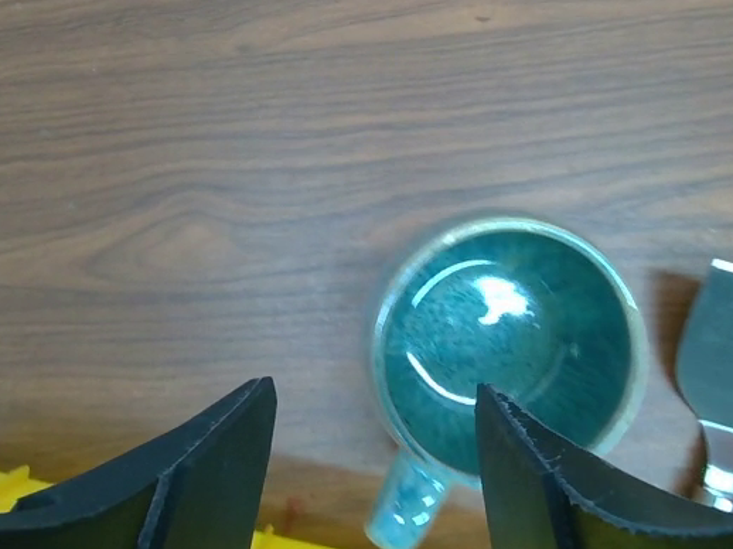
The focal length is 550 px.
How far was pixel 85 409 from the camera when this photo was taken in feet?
0.925

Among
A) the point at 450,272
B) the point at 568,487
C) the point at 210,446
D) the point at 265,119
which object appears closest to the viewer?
the point at 568,487

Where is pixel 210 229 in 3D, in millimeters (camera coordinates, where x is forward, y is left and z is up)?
(276, 76, 21)

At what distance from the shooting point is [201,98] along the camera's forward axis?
0.277 meters

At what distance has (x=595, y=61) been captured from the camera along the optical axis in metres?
0.257

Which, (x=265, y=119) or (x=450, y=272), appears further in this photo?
(x=265, y=119)

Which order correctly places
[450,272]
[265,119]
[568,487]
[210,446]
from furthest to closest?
[265,119], [450,272], [210,446], [568,487]

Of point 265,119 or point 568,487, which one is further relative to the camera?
point 265,119

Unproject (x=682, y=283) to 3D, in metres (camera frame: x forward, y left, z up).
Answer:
(0.252, -0.151, -0.004)

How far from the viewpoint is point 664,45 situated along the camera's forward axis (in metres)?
0.254

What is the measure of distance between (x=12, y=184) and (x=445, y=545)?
28.0cm

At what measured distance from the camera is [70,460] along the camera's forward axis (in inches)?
11.14

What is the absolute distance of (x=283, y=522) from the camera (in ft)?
0.890

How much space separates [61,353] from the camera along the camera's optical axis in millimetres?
284

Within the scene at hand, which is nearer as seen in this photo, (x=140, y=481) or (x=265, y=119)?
(x=140, y=481)

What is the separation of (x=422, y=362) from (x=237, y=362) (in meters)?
0.091

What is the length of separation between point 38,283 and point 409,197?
0.190 meters

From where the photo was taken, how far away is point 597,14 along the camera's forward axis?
0.844 feet

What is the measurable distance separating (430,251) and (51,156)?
21.1 cm

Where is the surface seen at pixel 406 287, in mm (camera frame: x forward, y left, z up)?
(183, -14, -5)

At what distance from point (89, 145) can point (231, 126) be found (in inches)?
2.82

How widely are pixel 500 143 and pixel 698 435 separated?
0.170 m

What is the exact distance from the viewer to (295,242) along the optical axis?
0.890ft
